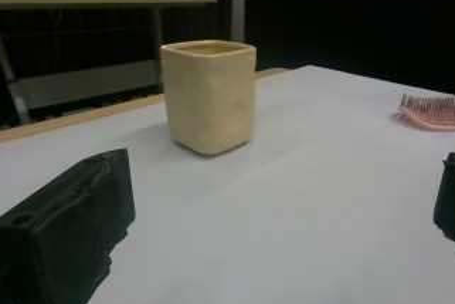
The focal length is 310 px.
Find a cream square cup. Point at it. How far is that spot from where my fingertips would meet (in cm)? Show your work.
Where the fingertips would meet: at (281, 171), depth ≈ 11.4 cm
Cream square cup: at (207, 67), depth ≈ 28.8 cm
Ahead = object depth − fingertip depth = 28.8 − 11.4 = 17.4 cm
Right of the fingertips ≈ -5.4 cm
Down from the fingertips ≈ -8.5 cm
Total distance = √(ahead² + right² + down²) = √(17.4² + (-5.4)² + (-8.5)²) = 20.1 cm
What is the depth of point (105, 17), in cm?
173.1
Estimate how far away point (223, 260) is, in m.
0.211
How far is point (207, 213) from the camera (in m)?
0.255
